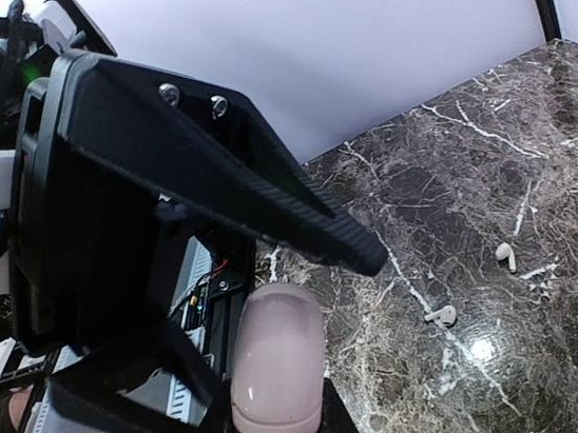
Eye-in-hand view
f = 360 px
[request] If I drew a straight line from the pale pink case near (276, 357) to the spot at pixel (179, 388), how long would it be in cm?
[reply] The pale pink case near (276, 357) and the spot at pixel (179, 388) are 41.3 centimeters apart.
[request] What is the Euclidean distance between the spot at pixel (486, 61) and the spot at pixel (550, 135) in cm?
[reply] The real-world distance between the spot at pixel (486, 61) and the spot at pixel (550, 135) is approximately 31.6 centimeters.
[request] Which has the lower depth value, the pale pink case near (276, 357) or the spot at pixel (550, 135)?
[reply] Of the two, the pale pink case near (276, 357) and the spot at pixel (550, 135), the one nearest the camera is the pale pink case near (276, 357).
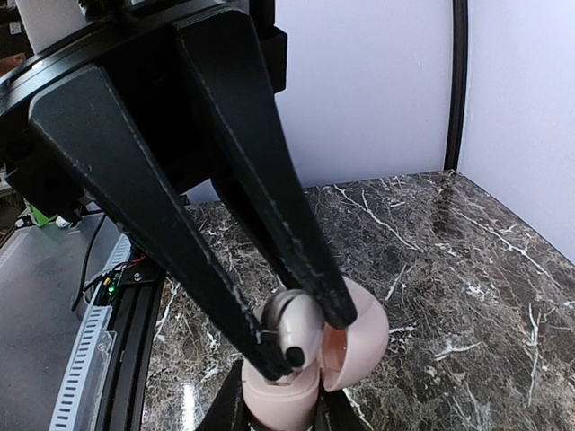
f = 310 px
[request] If I drew a straight line from the spot at pixel (373, 338) to the white earbud near (287, 328), how long would it be in cm?
[reply] The spot at pixel (373, 338) and the white earbud near (287, 328) are 2.7 centimeters apart.
[request] What is the Euclidean distance between the spot at pixel (445, 66) and the spot at pixel (167, 418) in cm?
[reply] The real-world distance between the spot at pixel (445, 66) and the spot at pixel (167, 418) is approximately 85.8 centimeters.
[request] Which has the lower depth value, the white earbud near (287, 328) or the spot at pixel (167, 418)?
[reply] Of the two, the white earbud near (287, 328) and the spot at pixel (167, 418), the one nearest the camera is the white earbud near (287, 328).
